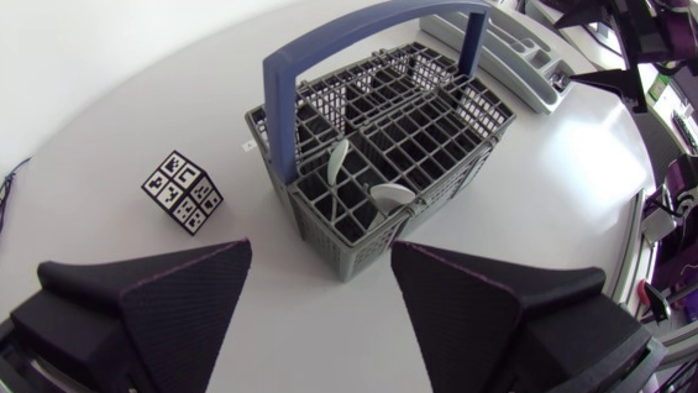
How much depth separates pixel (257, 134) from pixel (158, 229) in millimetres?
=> 72
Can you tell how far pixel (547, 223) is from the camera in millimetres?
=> 313
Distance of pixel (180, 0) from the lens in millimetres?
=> 406
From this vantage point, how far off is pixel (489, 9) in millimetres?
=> 182
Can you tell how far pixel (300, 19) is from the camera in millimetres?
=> 542
